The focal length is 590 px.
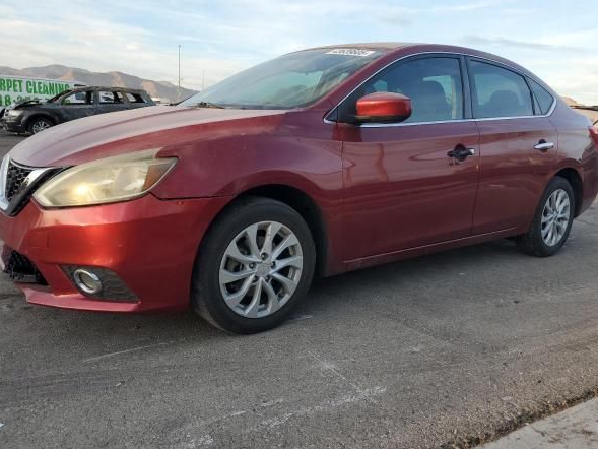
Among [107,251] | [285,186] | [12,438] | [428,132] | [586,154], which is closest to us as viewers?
[12,438]

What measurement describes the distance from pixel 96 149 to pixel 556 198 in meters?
3.94

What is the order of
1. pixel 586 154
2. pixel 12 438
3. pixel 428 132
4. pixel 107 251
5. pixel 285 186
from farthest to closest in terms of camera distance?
pixel 586 154, pixel 428 132, pixel 285 186, pixel 107 251, pixel 12 438

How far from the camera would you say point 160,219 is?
280 cm

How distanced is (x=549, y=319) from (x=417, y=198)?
112 cm

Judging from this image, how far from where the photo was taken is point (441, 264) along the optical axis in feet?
15.9

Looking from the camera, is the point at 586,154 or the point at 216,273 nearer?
the point at 216,273

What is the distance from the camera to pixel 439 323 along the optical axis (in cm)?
355

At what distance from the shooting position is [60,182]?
2.81m

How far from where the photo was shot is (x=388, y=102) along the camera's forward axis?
3344mm

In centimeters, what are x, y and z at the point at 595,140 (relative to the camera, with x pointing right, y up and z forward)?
(277, 78, 548)

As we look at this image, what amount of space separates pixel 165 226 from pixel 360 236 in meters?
1.28

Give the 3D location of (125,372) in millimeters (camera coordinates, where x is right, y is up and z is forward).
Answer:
(-814, -692, 2777)

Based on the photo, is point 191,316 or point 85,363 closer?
point 85,363

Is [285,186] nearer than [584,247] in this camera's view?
Yes

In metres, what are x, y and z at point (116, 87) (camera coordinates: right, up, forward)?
(-5.23, 3.91, 16.92)

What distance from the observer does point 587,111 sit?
24475mm

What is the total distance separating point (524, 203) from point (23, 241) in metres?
3.68

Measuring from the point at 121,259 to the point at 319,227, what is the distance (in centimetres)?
118

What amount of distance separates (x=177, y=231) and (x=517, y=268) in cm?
314

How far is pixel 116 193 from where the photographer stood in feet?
9.08

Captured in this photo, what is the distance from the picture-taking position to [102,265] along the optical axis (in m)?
2.77

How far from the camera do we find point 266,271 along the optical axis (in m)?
3.22
